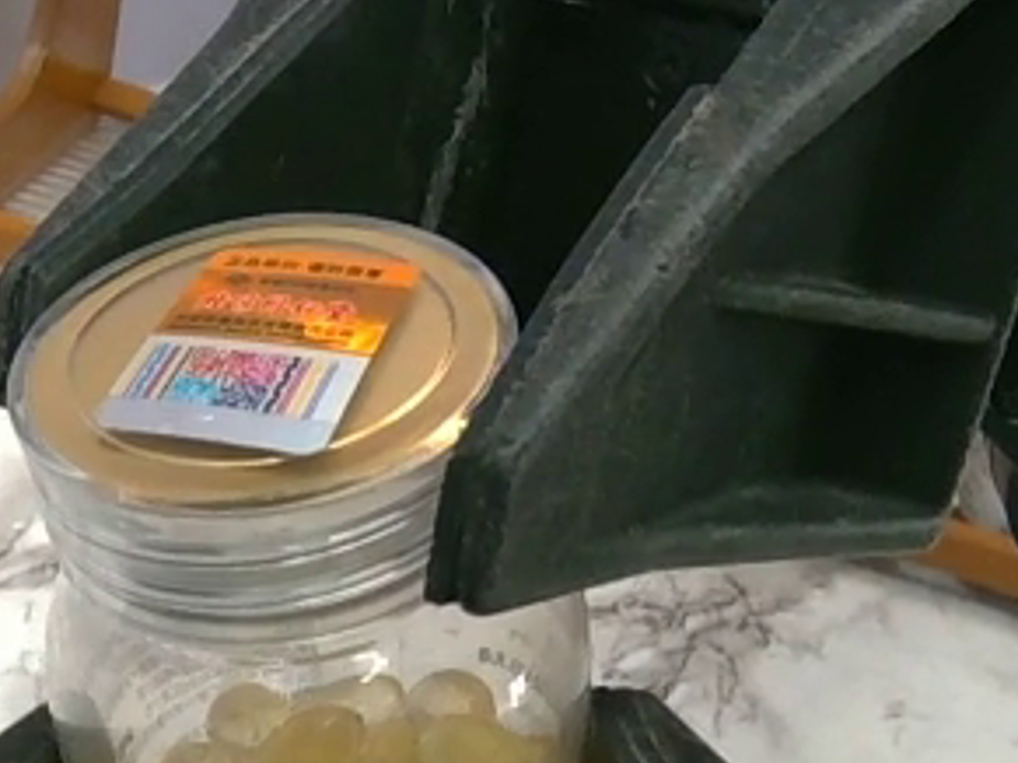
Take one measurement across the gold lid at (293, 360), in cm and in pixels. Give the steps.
Actual size ≈ 3.7 cm
Endpoints: (19, 360), (502, 360)
Size in the image = 502 - 19 = 483 px
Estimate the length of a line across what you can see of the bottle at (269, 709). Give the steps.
Actual size ≈ 4.6 cm
Endpoints: (68, 758), (585, 633)
Size in the image = √((585 - 68)² + (758 - 633)²) = 532 px
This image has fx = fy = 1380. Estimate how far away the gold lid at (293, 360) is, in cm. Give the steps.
Distance from the camera = focal length · actual size / size in the image = 1380 · 3.7 / 483 = 10.6 cm
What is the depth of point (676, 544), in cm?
11.8
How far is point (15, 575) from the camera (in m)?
0.399
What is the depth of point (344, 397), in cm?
9.6
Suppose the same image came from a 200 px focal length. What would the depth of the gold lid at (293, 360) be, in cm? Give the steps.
Distance from the camera = focal length · actual size / size in the image = 200 · 3.7 / 483 = 1.5 cm
